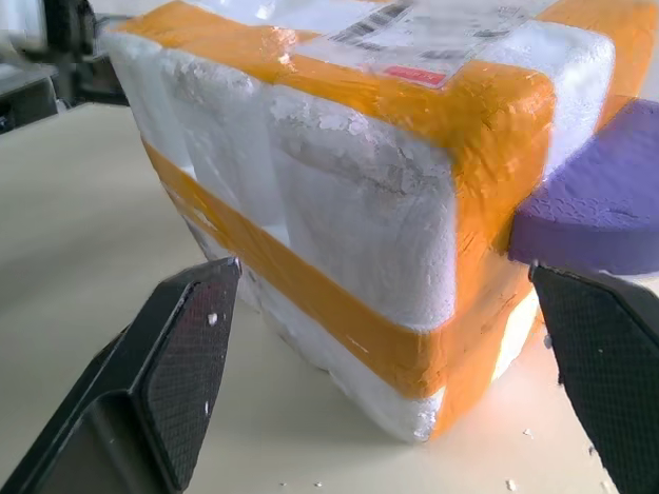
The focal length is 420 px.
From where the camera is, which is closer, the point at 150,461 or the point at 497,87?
the point at 150,461

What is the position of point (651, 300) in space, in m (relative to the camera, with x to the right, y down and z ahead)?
(0.054, 0.009, 0.070)

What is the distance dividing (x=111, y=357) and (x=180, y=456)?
2.0 cm

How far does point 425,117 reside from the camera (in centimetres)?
8.7

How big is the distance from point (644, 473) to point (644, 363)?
17 mm

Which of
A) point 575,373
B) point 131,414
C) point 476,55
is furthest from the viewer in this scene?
point 476,55

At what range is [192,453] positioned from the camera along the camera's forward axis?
0.229 feet

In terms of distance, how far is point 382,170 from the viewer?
0.300 ft

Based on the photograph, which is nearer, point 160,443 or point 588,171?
point 160,443

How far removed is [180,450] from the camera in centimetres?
6.6

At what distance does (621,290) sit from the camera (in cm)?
7.4

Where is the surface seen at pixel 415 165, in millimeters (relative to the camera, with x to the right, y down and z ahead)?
(18, -17, 87)

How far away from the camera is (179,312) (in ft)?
0.224

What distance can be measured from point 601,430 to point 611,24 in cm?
10.2

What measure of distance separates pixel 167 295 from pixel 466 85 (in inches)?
3.00

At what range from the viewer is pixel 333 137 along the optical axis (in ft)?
0.319

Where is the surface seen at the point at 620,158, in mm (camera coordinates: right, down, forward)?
(85, -26, 121)

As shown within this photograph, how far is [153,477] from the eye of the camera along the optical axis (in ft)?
0.211

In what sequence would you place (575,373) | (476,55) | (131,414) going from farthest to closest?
(476,55), (575,373), (131,414)

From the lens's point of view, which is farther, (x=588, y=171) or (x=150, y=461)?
(x=588, y=171)

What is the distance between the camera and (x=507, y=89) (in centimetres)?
9.0
